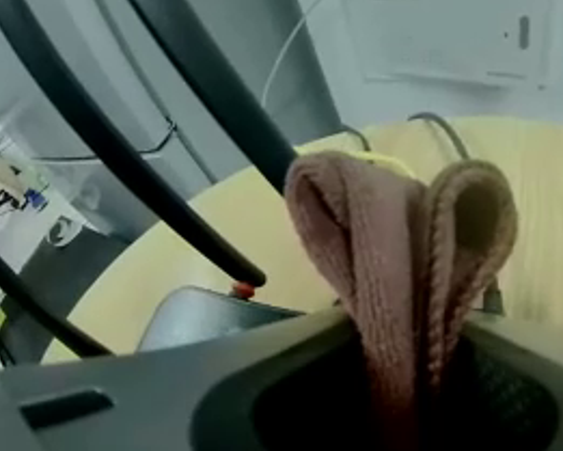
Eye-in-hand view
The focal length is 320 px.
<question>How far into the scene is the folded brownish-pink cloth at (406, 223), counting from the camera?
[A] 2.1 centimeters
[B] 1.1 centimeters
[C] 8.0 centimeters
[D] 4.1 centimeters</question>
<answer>[C]</answer>
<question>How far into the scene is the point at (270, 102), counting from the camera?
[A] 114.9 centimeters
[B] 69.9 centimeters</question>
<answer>[B]</answer>
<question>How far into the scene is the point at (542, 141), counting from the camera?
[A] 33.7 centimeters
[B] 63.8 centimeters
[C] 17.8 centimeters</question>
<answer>[C]</answer>
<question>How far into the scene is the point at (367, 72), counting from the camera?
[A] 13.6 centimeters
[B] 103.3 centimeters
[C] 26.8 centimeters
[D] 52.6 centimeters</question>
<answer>[D]</answer>
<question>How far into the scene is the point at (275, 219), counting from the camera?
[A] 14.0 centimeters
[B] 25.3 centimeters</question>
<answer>[B]</answer>
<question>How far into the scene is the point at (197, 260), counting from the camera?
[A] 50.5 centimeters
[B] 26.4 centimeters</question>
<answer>[B]</answer>
